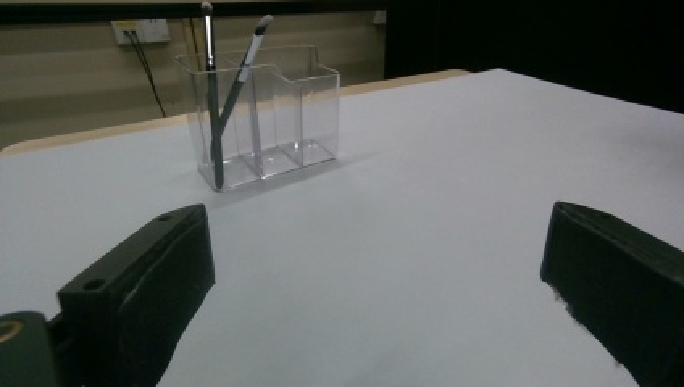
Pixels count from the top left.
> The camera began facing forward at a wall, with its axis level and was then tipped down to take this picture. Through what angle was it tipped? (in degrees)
33
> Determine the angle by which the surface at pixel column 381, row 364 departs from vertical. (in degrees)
90
